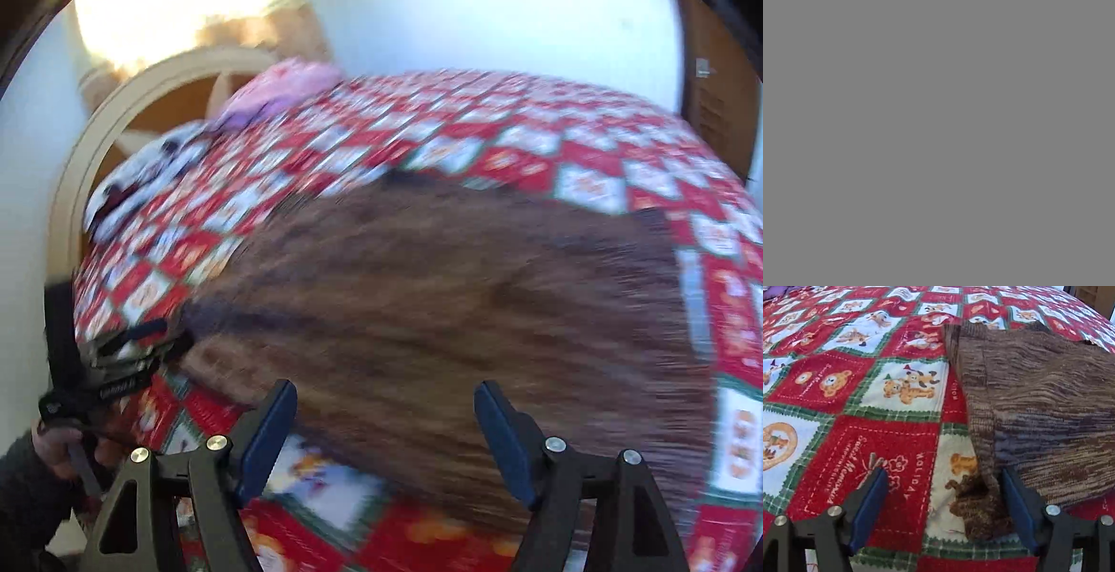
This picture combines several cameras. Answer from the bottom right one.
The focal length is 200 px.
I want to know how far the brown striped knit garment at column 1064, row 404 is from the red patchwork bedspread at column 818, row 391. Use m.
I'd say 0.222 m.
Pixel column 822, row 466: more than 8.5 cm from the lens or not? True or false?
true
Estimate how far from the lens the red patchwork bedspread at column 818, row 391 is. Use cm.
Looks like 16.5 cm.
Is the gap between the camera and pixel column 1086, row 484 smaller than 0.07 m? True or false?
false
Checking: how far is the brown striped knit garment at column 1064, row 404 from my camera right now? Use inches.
It's about 5.7 in away.
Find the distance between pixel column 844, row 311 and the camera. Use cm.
Maybe 31.6 cm.
